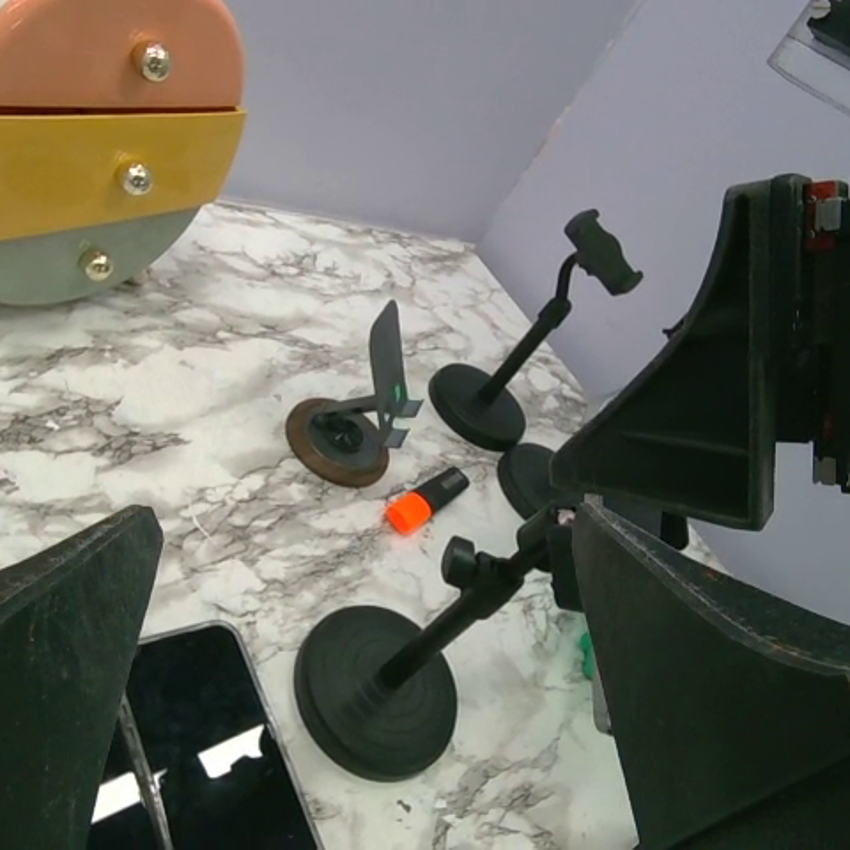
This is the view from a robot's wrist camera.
Q: If the image were mirrored left-to-right, which side would the phone at (208, 744) be on relative to the orange-capped marker at (413, 509), right or left?
A: Right
Q: Which side of the frame, left or right, holds the phone at (208, 744)?
A: Left
Q: Would a student be correct in claiming the camera is closer to the phone at (208, 744) than to the brown disc at (342, 473)?
A: Yes
Q: Sorting objects by depth in ascending order, with depth measured from the camera, which comes first, the brown disc at (342, 473) or the phone at (208, 744)?
A: The phone
Q: Working up from the photo's lower edge, would the brown disc at (342, 473) be met later than the phone at (208, 744)?
A: Yes
